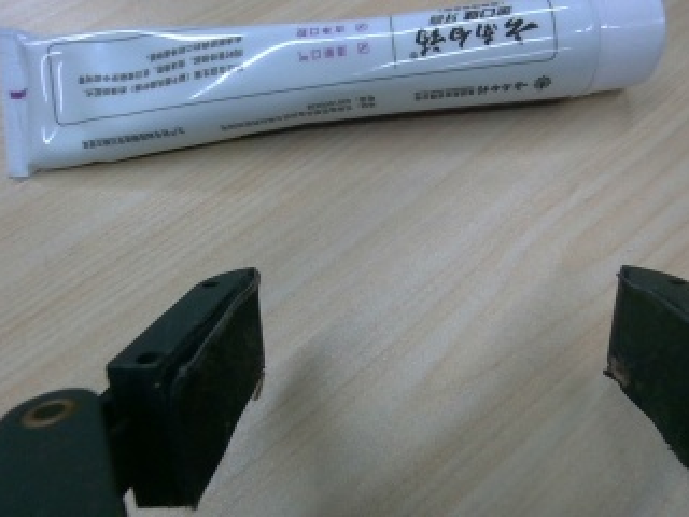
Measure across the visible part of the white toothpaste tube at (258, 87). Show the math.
Actual span ~ 19.9 cm
Endpoints: (5, 103), (654, 64)
Span in the image = sqrt((654 - 5)**2 + (103 - 64)**2) = 650 px
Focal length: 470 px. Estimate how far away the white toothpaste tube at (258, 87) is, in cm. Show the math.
Depth = focal length * actual span / span in the image = 470 * 19.9 / 650 = 14.4 cm
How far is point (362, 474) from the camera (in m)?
0.103
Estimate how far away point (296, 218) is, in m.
0.135
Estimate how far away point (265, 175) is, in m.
0.143
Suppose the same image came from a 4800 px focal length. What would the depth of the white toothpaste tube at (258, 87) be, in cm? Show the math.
Depth = focal length * actual span / span in the image = 4800 * 19.9 / 650 = 147.0 cm
